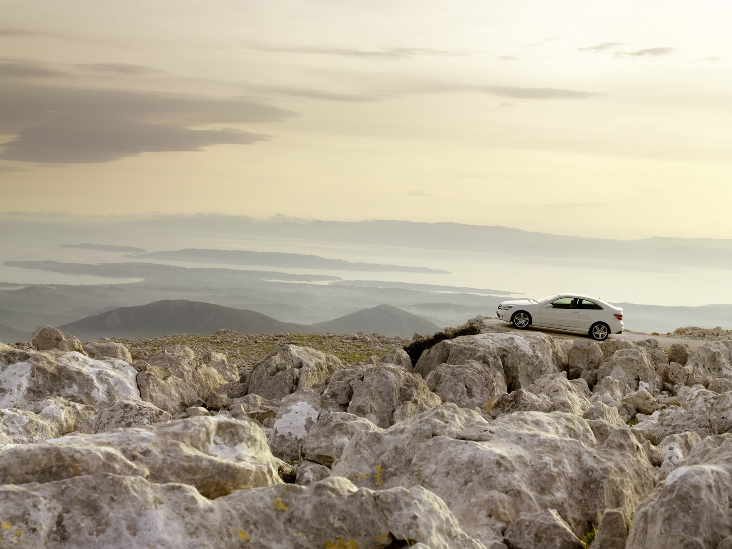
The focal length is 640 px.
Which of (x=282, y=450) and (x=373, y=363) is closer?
(x=282, y=450)

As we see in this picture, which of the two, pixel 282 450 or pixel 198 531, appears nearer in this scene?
pixel 198 531

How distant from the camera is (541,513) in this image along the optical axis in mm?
6997

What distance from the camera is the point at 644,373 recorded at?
71.9ft

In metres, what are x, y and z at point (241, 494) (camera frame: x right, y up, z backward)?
(-1.09, -1.92, -5.57)

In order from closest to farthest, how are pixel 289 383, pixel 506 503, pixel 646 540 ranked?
pixel 646 540
pixel 506 503
pixel 289 383

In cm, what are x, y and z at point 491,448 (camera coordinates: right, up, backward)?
(164, -227, -836)

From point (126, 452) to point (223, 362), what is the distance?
1793 centimetres

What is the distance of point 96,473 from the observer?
547 centimetres

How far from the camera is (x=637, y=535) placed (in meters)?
6.26

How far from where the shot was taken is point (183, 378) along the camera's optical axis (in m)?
19.8

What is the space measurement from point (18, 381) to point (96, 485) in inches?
508

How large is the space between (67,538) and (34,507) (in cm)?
35

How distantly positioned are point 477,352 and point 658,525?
15.2 m

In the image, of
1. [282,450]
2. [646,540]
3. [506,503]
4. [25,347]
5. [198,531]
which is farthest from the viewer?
[25,347]

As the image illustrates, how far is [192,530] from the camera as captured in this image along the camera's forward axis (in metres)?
5.01

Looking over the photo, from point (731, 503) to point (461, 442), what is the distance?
10.3ft

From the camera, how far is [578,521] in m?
8.11

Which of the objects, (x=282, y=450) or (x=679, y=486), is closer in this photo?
(x=679, y=486)

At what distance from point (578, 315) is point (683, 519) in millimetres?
27377

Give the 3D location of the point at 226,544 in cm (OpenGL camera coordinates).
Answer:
(-110, -214, -505)

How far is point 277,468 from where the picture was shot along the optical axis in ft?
27.9

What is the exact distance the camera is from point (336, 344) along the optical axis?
125 ft
